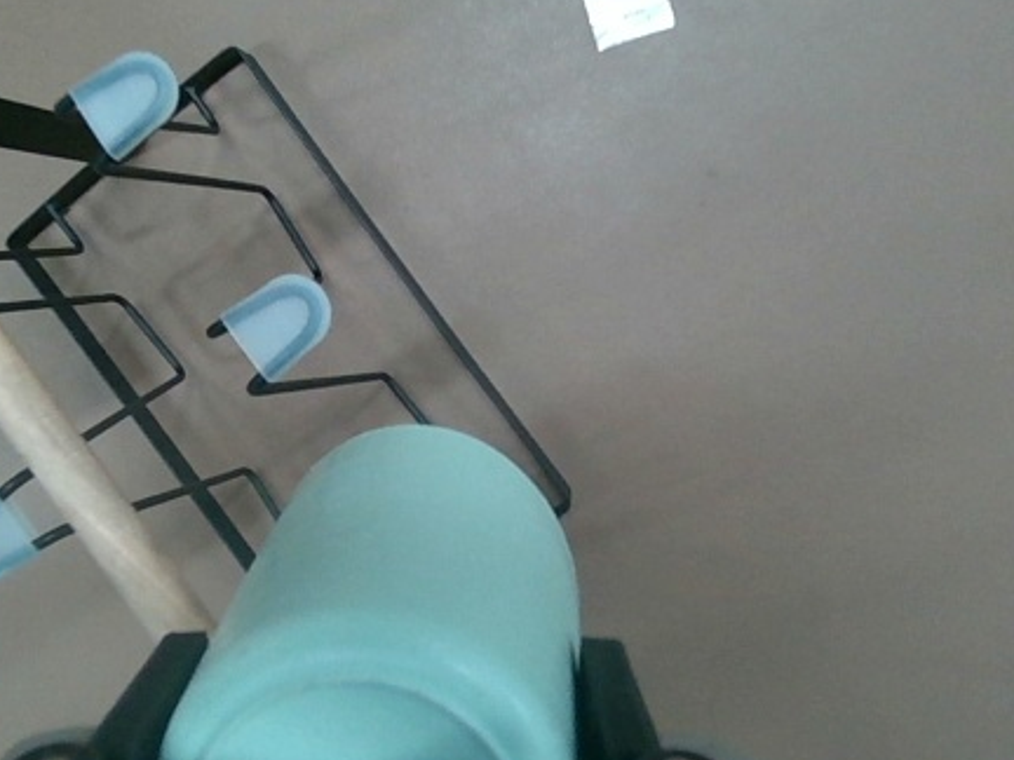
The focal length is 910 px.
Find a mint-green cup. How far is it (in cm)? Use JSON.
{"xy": [367, 754], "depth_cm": 12.1}
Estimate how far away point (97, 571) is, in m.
0.40
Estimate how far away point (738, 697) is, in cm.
36.9
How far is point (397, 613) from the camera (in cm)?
12.7
